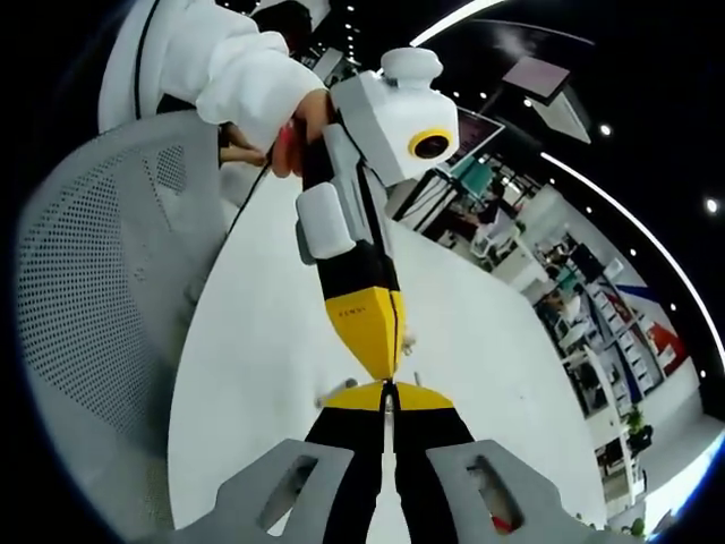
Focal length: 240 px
Q: Estimate the camera's range to pixel (421, 255). I need it in cm. Return JSON.
A: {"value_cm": 58.6}
Q: Please estimate how far pixel (437, 237) lies from pixel (578, 304). I need it in cm. Return JSON.
A: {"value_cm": 291.4}
Q: Give me the depth of pixel (437, 237). I need it in cm. Return JSON.
A: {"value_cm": 243.4}
Q: Taking pixel (419, 128) as the reference, how far behind it is pixel (470, 237) in depth (cm)? Return JSON.
A: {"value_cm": 223.4}
Q: Quick one: pixel (578, 304) or pixel (382, 180), which is farther out from the camera? Return JSON.
A: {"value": "pixel (578, 304)"}
